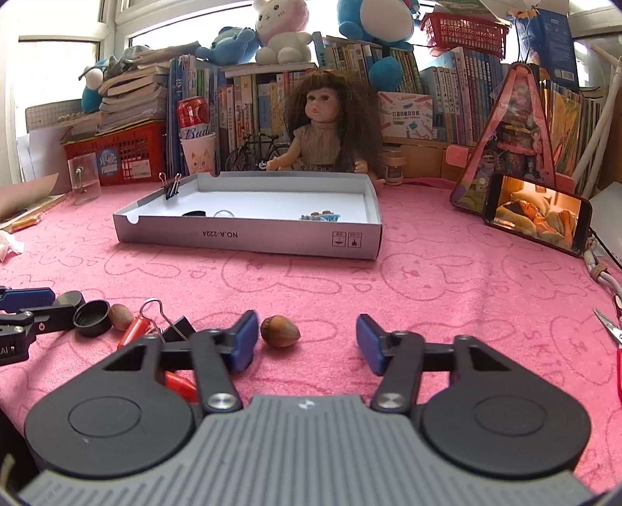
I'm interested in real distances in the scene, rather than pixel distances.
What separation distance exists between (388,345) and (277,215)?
30.2 centimetres

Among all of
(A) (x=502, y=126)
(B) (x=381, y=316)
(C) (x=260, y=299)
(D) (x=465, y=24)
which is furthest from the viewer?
(D) (x=465, y=24)

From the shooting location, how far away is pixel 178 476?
0.108ft

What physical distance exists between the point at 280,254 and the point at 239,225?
0.048 meters

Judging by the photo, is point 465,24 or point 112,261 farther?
point 465,24

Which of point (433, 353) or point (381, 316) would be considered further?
point (381, 316)

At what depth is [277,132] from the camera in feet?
2.040

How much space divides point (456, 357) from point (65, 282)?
328mm

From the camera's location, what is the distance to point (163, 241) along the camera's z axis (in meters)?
0.290

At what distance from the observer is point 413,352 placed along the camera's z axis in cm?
7.9

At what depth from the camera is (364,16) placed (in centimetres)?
48.6

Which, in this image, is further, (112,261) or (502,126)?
(502,126)

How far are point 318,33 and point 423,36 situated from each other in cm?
28.9

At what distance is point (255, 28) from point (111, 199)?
569mm

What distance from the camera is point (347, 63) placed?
560mm

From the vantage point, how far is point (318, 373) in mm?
153

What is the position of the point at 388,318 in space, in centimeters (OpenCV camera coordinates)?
(5.6, 4.9, 19.4)

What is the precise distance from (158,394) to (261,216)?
0.327 m

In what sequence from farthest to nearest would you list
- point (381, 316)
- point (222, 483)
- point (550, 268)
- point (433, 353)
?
point (550, 268)
point (381, 316)
point (433, 353)
point (222, 483)

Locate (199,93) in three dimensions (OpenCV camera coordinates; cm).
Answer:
(-25.6, -36.4, 57.9)

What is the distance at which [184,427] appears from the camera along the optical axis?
0.148 feet

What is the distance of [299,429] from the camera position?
48 mm

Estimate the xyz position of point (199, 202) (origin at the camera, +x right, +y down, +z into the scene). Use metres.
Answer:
(-0.170, -0.071, 0.431)
